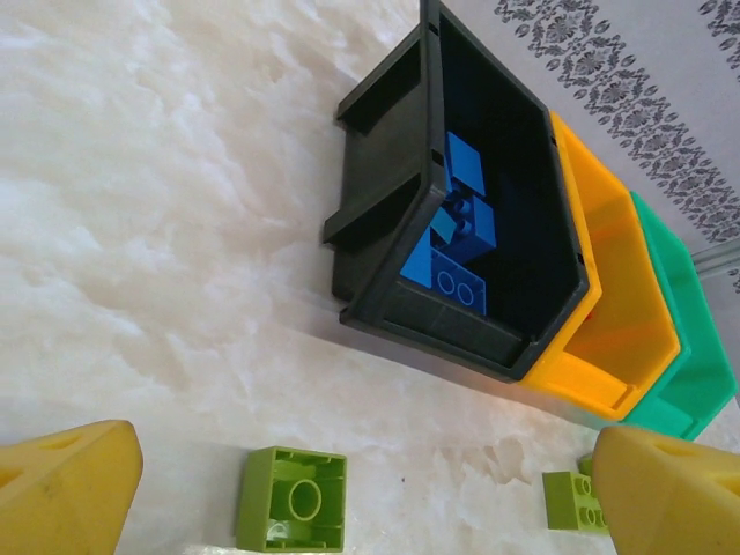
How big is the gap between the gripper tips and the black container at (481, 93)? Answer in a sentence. The straight-line distance between the gripper tips and the black container is 25.4 centimetres.
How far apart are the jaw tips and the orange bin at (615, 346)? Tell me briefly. The orange bin lies roughly 29.4 centimetres from the fingertips.
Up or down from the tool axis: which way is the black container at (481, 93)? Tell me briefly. Move the gripper up.
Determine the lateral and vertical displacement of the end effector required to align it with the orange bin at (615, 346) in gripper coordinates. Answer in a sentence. Move the gripper 18.0 centimetres to the right and 11.3 centimetres down.
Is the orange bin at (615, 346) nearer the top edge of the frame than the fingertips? Yes.
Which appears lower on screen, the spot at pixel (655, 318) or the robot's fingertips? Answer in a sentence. In the photo, the robot's fingertips appear lower than the spot at pixel (655, 318).
